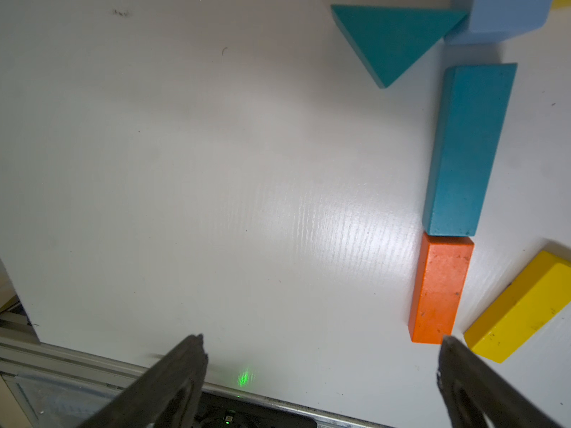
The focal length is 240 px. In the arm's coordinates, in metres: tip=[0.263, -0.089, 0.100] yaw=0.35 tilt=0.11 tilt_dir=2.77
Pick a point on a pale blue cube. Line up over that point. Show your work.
Pale blue cube: pixel (498, 18)
Spot straight below the gripper: (331, 234)
Error right in the image: about 0.068 m
Error up in the image: about 0.114 m
Image right, in the arm's axes = (cos(yaw), sin(yaw)) = (cos(0.35), sin(0.35)) = (0.939, 0.343)
Image up, in the arm's axes = (-sin(yaw), cos(yaw)) = (-0.343, 0.939)
Move = error right * image right + error up * image up = 0.068 * (0.939, 0.343) + 0.114 * (-0.343, 0.939) = (0.025, 0.130) m
Target = tip + move = (0.263, -0.089) + (0.025, 0.130) = (0.288, 0.041) m
Distance to move = sqrt(0.025^2 + 0.130^2) = 0.132 m
Lined up already (within 0.02 m)? 0.132 >= 0.02, so no
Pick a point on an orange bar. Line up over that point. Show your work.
Orange bar: pixel (440, 288)
Spot straight below the gripper: (331, 234)
Error right in the image: about 0.079 m
Error up in the image: about -0.030 m
Image right, in the arm's axes = (cos(yaw), sin(yaw)) = (cos(0.35), sin(0.35)) = (0.939, 0.343)
Image up, in the arm's axes = (-sin(yaw), cos(yaw)) = (-0.343, 0.939)
Move = error right * image right + error up * image up = 0.079 * (0.939, 0.343) + (-0.030) * (-0.343, 0.939) = (0.084, -0.001) m
Target = tip + move = (0.263, -0.089) + (0.084, -0.001) = (0.347, -0.090) m
Distance to move = sqrt(0.084^2 + (-0.001)^2) = 0.084 m
Lined up already (within 0.02 m)? 0.084 >= 0.02, so no
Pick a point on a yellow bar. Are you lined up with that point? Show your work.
Yellow bar: pixel (528, 304)
Spot straight below the gripper: (331, 234)
Error right in the image: about 0.141 m
Error up in the image: about -0.039 m
Image right, in the arm's axes = (cos(yaw), sin(yaw)) = (cos(0.35), sin(0.35)) = (0.939, 0.343)
Image up, in the arm's axes = (-sin(yaw), cos(yaw)) = (-0.343, 0.939)
Move = error right * image right + error up * image up = 0.141 * (0.939, 0.343) + (-0.039) * (-0.343, 0.939) = (0.146, 0.012) m
Target = tip + move = (0.263, -0.089) + (0.146, 0.012) = (0.409, -0.077) m
Distance to move = sqrt(0.146^2 + 0.012^2) = 0.146 m
Lined up (within 0.02 m)? 0.146 >= 0.02, so no
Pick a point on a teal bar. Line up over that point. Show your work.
Teal bar: pixel (464, 148)
Spot straight below the gripper: (331, 234)
Error right in the image: about 0.074 m
Error up in the image: about 0.062 m
Image right, in the arm's axes = (cos(yaw), sin(yaw)) = (cos(0.35), sin(0.35)) = (0.939, 0.343)
Image up, in the arm's axes = (-sin(yaw), cos(yaw)) = (-0.343, 0.939)
Move = error right * image right + error up * image up = 0.074 * (0.939, 0.343) + 0.062 * (-0.343, 0.939) = (0.048, 0.084) m
Target = tip + move = (0.263, -0.089) + (0.048, 0.084) = (0.311, -0.005) m
Distance to move = sqrt(0.048^2 + 0.084^2) = 0.097 m
Lined up already (within 0.02 m)? 0.097 >= 0.02, so no
